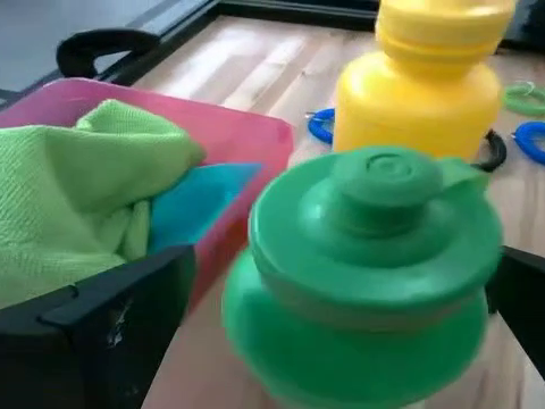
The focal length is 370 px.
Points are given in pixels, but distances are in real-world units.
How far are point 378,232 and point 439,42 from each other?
0.385 ft

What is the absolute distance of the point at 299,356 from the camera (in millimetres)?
94

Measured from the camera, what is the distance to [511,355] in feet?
0.64

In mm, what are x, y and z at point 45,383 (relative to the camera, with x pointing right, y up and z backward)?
(-32, -26, -55)

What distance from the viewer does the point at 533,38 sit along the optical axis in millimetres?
399

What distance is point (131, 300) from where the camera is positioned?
76 mm

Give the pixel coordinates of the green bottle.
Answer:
[371, 273]

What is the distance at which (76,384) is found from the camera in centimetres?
6.0

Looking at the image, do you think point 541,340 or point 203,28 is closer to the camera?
point 541,340

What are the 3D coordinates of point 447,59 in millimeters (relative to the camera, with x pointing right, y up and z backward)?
(79, 65, -159)

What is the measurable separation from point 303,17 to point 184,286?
1.573 ft

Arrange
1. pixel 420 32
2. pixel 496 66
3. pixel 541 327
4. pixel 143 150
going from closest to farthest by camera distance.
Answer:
pixel 541 327, pixel 420 32, pixel 143 150, pixel 496 66

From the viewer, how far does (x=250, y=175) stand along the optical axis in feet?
0.86

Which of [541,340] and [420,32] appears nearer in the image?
[541,340]

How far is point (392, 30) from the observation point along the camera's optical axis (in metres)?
0.16

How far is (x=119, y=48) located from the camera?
16.25 inches

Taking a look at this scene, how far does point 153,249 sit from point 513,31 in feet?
1.51

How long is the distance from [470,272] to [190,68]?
0.42 meters
